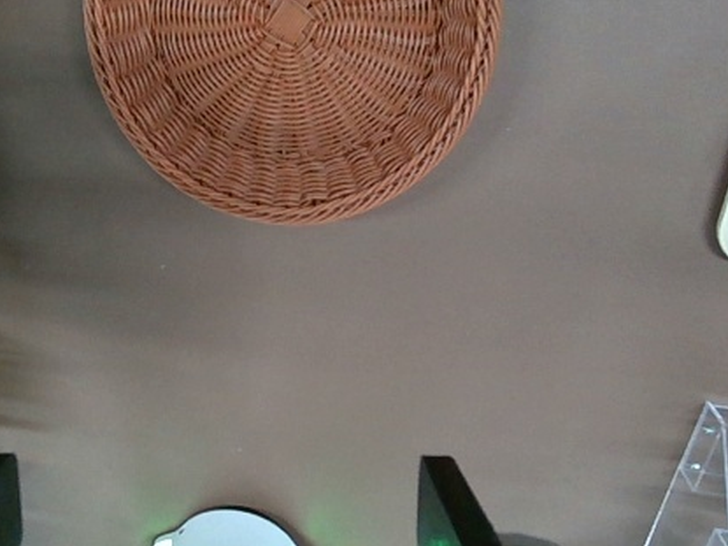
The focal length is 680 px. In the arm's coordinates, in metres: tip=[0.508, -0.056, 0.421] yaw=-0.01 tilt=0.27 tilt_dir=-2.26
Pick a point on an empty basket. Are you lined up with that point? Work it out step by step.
Empty basket: at (292, 13)
Where the gripper would land: (343, 125)
Gap right in the image ≈ -0.040 m
Gap up in the image ≈ 0.085 m
Image right, in the arm's axes = (cos(yaw), sin(yaw)) = (cos(-0.01), sin(-0.01)) = (1.000, -0.010)
Image up, in the arm's axes = (-sin(yaw), cos(yaw)) = (0.010, 1.000)
Move = gap right × image right + gap up × image up = -0.040 × (1.000, -0.010) + 0.085 × (0.010, 1.000) = (-0.039, 0.085) m
Goal = tip + move = (0.508, -0.056) + (-0.039, 0.085) = (0.469, 0.029) m
Distance to move = √((-0.039)² + 0.085²) = 0.094 m
Lined up (within 0.02 m)? 0.094 ≥ 0.02, so no
